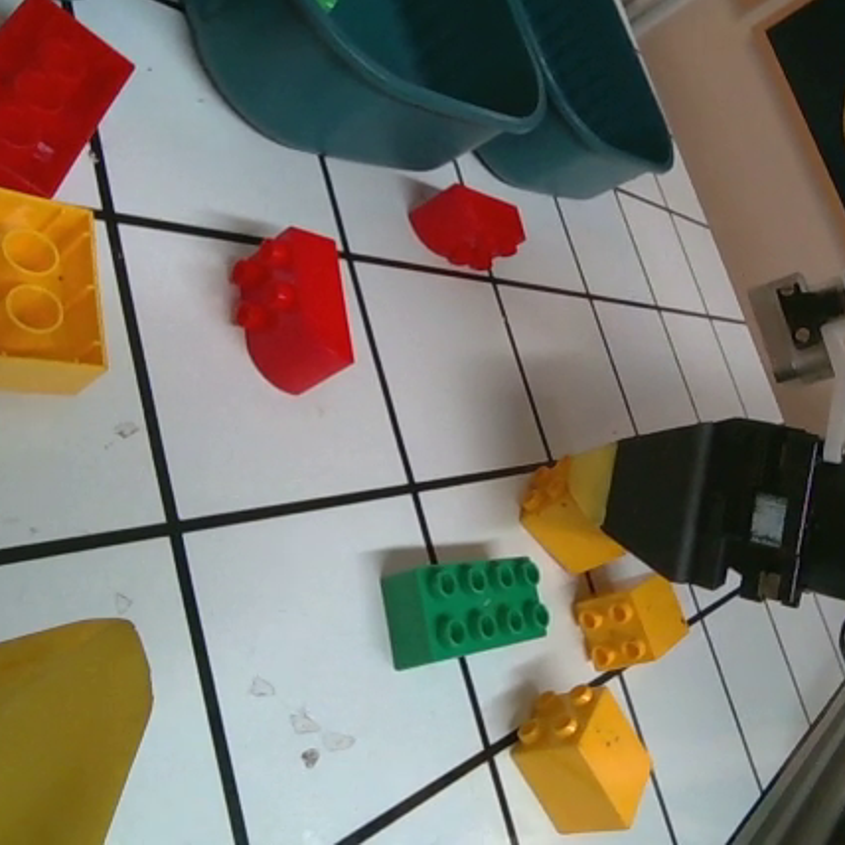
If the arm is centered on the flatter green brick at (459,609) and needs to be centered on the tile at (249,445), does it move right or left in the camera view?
left
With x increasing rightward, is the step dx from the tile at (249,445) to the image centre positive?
yes
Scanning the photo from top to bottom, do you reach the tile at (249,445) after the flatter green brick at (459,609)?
no
